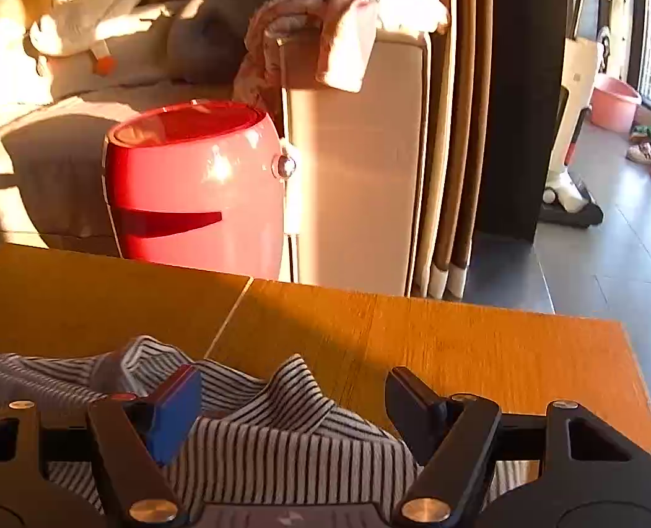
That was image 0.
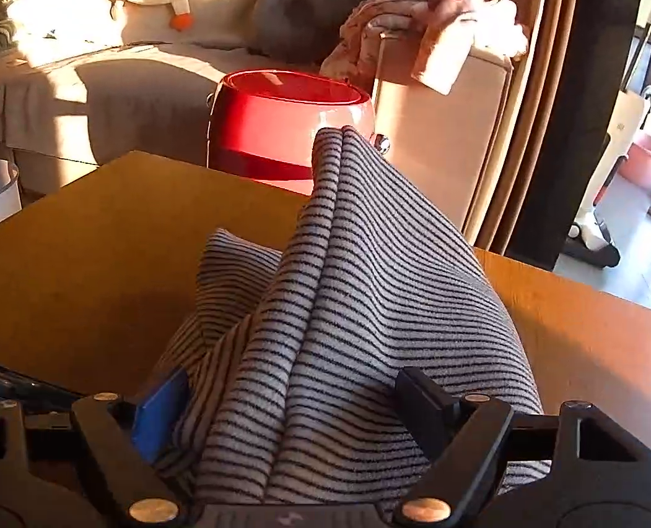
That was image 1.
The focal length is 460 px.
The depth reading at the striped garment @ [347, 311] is 0.14 m.
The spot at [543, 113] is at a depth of 0.93 m.
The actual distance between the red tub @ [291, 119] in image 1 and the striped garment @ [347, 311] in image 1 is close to 0.49 m.
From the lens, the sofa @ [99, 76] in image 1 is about 1.01 m away.
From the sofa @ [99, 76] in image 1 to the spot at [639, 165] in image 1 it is 3.36 m.
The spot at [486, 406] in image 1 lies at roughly 0.09 m from the camera.
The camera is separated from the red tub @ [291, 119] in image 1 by 0.59 m.
